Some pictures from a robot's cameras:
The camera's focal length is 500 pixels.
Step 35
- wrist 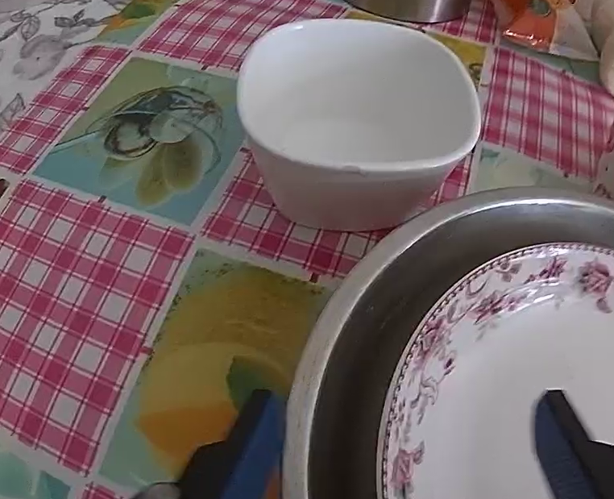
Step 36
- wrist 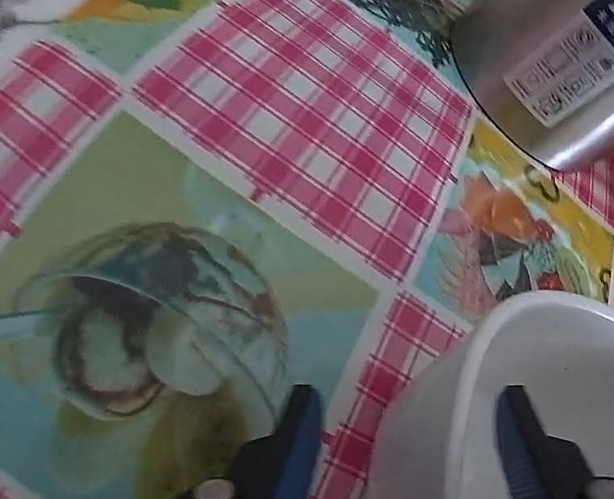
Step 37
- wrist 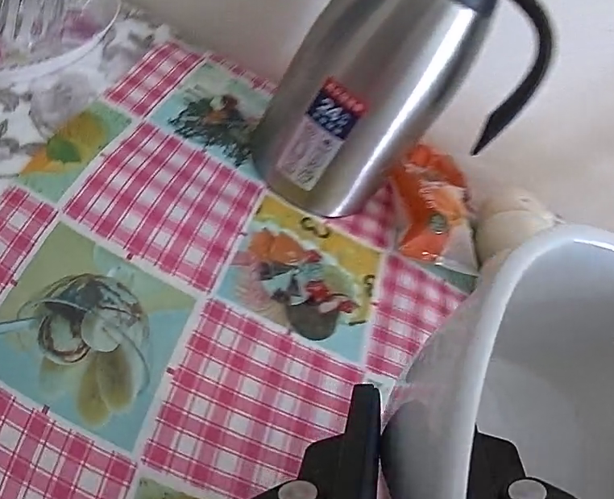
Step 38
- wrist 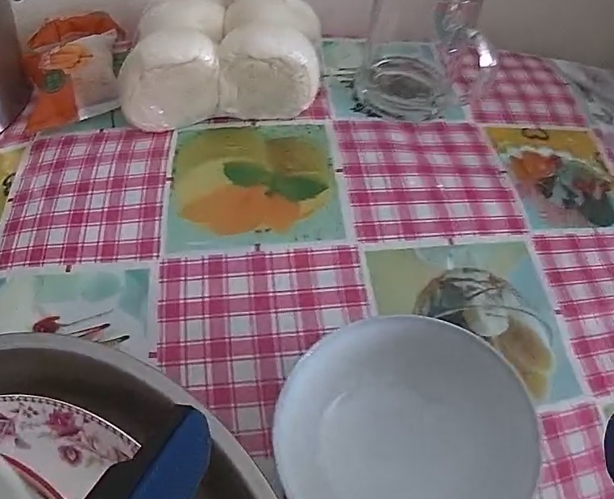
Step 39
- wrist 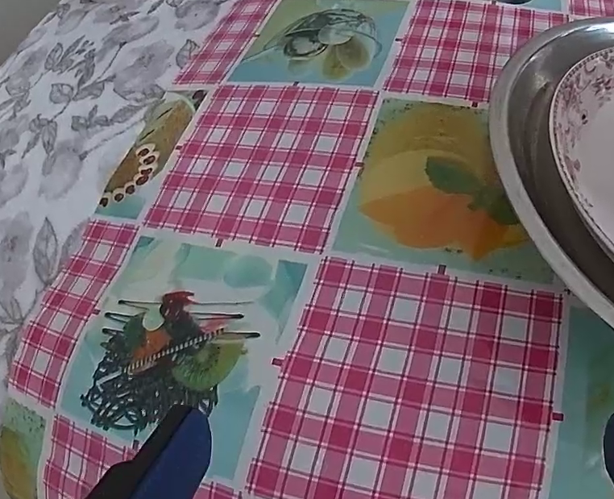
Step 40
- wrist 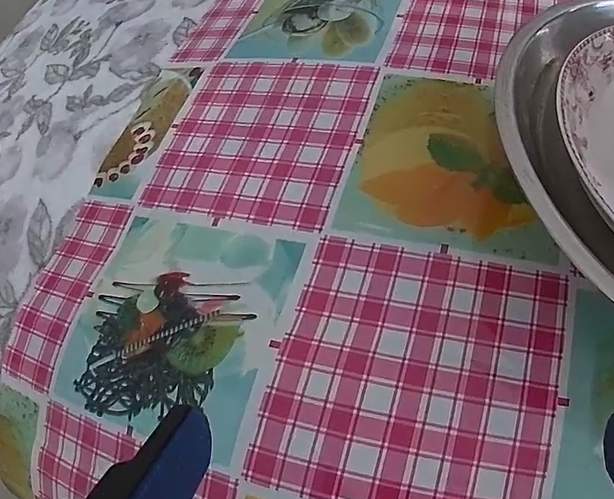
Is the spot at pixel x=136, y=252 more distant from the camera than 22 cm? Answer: yes
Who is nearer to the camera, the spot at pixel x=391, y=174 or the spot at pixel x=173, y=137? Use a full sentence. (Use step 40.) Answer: Between the spot at pixel x=391, y=174 and the spot at pixel x=173, y=137, the one closer to the camera is the spot at pixel x=391, y=174.
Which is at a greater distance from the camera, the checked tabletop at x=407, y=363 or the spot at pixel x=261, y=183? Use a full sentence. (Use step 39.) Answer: Comparing the checked tabletop at x=407, y=363 with the spot at pixel x=261, y=183, the object at greater depth is the spot at pixel x=261, y=183.
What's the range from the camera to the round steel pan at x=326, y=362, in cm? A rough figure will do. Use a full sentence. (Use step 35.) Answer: The estimated depth of the round steel pan at x=326, y=362 from the camera is 14 cm.
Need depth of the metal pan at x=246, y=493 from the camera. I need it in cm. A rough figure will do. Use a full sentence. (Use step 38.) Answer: Along the camera's viewing axis, the metal pan at x=246, y=493 is 17 cm out.
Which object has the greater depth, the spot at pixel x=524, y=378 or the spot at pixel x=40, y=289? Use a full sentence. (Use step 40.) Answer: Of the spot at pixel x=524, y=378 and the spot at pixel x=40, y=289, the more distant from the viewpoint is the spot at pixel x=40, y=289.
